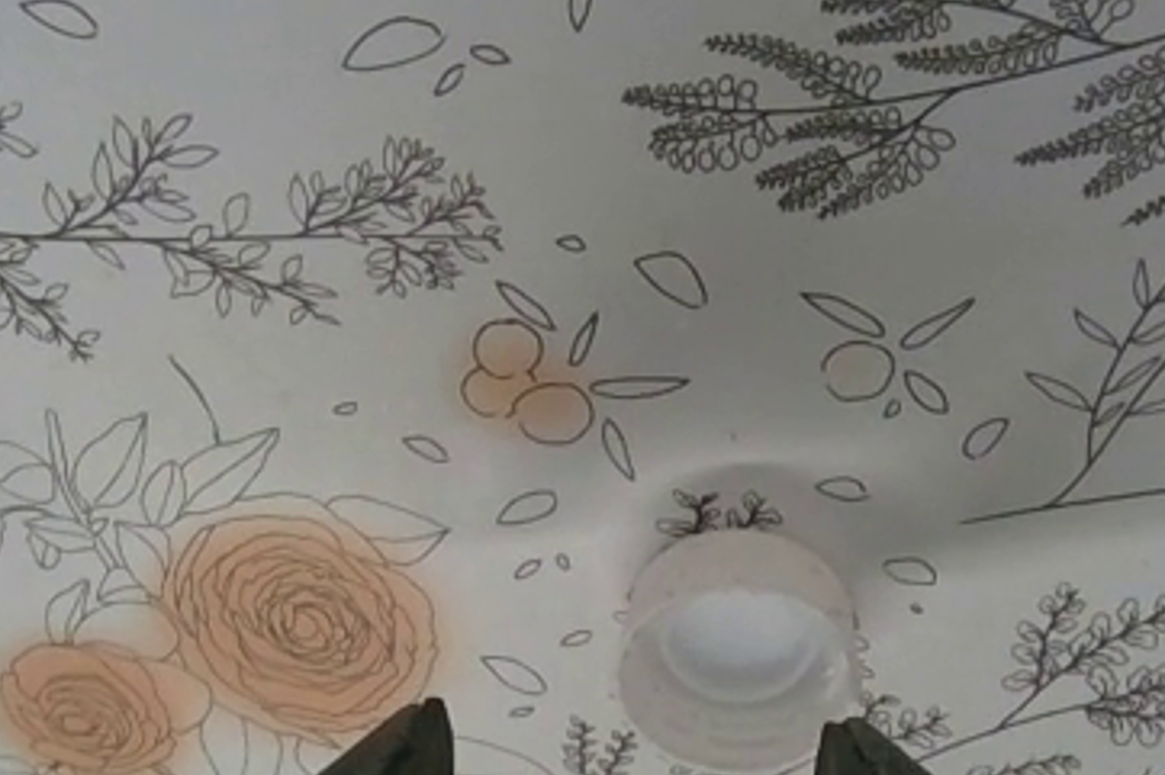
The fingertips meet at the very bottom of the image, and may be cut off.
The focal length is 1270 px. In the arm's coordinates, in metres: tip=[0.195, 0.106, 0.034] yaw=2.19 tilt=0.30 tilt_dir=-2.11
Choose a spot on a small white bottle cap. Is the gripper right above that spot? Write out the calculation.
Small white bottle cap: pixel (738, 664)
Spot straight below the gripper: (650, 652)
Gap right in the image ≈ 0.012 m
Gap up in the image ≈ -0.002 m
Image right, in the arm's axes = (cos(yaw), sin(yaw)) = (cos(2.19), sin(2.19)) = (-0.580, 0.814)
Image up, in the arm's axes = (-sin(yaw), cos(yaw)) = (-0.814, -0.580)
Move = gap right * image right + gap up * image up = 0.012 * (-0.580, 0.814) + (-0.002) * (-0.814, -0.580) = (-0.005, 0.011) m
Goal = tip + move = (0.195, 0.106) + (-0.005, 0.011) = (0.190, 0.117) m
Length of the move = sqrt((-0.005)^2 + 0.011^2) = 0.012 m
Lined up (within 0.02 m)? 0.012 < 0.02, so yes
